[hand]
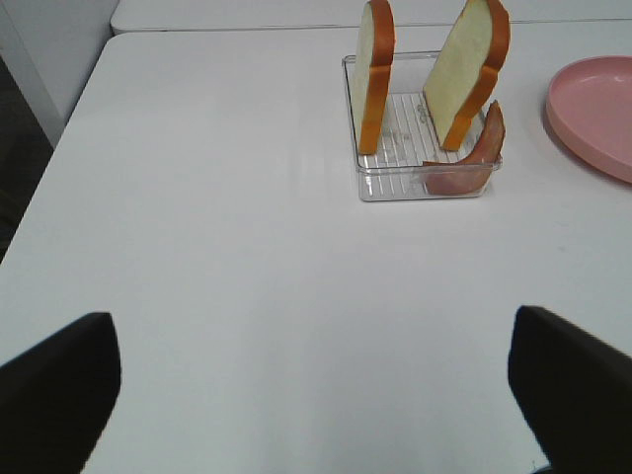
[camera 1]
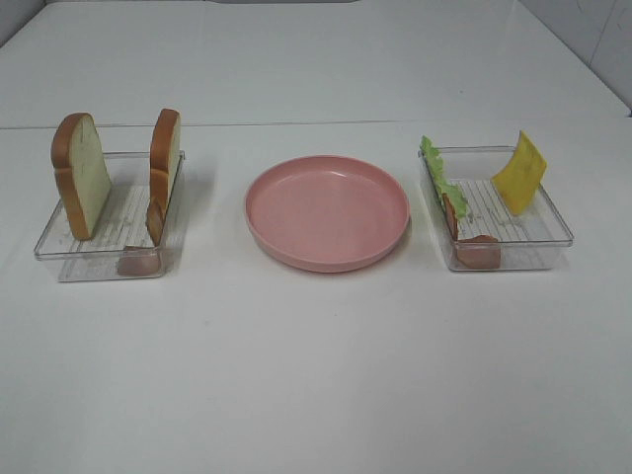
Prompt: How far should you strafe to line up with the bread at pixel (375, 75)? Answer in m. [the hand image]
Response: Right: 0.063 metres

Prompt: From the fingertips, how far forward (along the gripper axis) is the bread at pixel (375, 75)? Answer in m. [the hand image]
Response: About 0.367 metres

